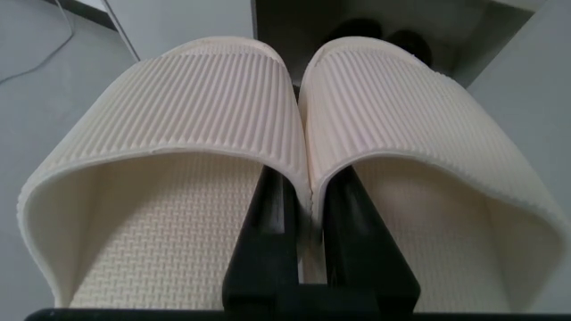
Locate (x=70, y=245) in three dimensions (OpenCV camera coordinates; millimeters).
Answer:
(-92, 37, 126)

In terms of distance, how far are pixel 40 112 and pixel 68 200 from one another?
1154 mm

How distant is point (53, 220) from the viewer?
4.60 inches

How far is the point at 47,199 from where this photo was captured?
112 millimetres

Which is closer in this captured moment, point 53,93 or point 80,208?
point 80,208

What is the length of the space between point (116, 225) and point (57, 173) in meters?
0.040

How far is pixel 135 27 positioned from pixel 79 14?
945 mm

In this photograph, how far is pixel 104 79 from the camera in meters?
1.053

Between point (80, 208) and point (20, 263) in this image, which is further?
point (20, 263)

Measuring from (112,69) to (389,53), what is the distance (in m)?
1.156

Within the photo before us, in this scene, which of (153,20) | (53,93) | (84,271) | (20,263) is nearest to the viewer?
(84,271)

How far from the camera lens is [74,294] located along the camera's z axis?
0.400 feet

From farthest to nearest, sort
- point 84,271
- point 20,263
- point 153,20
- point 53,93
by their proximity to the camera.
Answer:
point 53,93, point 20,263, point 153,20, point 84,271

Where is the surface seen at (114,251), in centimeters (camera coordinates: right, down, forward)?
(-7.5, 4.1, 13.0)

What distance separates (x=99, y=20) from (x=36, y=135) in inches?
19.98

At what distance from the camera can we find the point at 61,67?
108.2cm

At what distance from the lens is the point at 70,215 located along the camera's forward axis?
125mm

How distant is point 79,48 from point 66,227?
1.288 metres

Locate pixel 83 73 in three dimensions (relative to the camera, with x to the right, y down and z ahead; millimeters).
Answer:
(-728, -312, 1068)

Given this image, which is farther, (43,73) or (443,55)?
(43,73)

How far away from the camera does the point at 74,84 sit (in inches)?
41.27

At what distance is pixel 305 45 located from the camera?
593mm

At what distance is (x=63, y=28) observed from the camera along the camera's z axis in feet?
3.819
